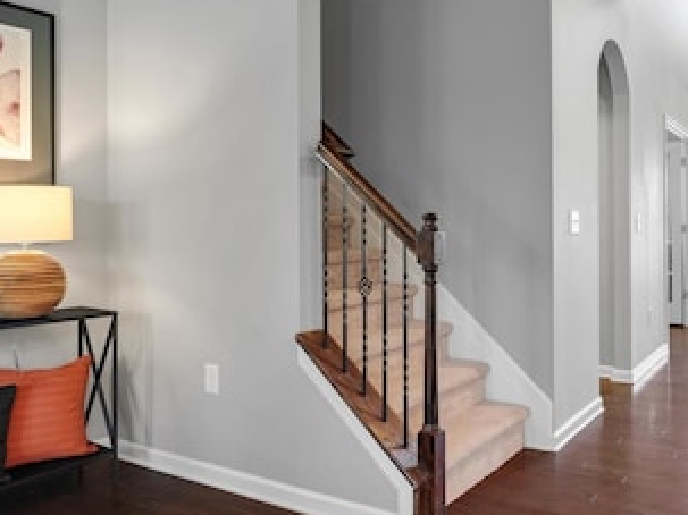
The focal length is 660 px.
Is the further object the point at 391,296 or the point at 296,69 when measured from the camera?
the point at 391,296

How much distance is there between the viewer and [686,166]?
6.63 meters

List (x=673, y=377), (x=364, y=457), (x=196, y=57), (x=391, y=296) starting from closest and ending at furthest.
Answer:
(x=364, y=457) → (x=196, y=57) → (x=391, y=296) → (x=673, y=377)

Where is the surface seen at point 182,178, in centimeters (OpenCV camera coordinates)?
(-73, -38, 327)

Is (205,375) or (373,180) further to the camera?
(373,180)

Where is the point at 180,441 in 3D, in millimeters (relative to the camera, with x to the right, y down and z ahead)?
(-734, 852, 3345)

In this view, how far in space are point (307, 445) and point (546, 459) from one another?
1.28 meters

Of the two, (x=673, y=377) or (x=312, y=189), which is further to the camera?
(x=673, y=377)

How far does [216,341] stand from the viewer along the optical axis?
3.15 meters

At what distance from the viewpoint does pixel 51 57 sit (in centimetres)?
339

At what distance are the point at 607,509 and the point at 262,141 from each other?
2.11 meters

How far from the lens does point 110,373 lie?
366 centimetres

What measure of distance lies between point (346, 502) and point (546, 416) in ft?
4.12

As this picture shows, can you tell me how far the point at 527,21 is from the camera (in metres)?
3.32

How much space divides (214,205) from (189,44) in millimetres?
779

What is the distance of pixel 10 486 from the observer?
290 centimetres

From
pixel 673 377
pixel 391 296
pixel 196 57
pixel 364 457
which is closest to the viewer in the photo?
pixel 364 457

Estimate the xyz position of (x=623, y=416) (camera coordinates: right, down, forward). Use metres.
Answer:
(1.71, 0.97, 3.89)

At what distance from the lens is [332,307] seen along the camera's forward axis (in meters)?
3.46

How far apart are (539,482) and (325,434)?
104 cm

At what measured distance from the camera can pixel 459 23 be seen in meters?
3.59

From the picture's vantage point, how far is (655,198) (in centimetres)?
514

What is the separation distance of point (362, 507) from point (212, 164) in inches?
63.4
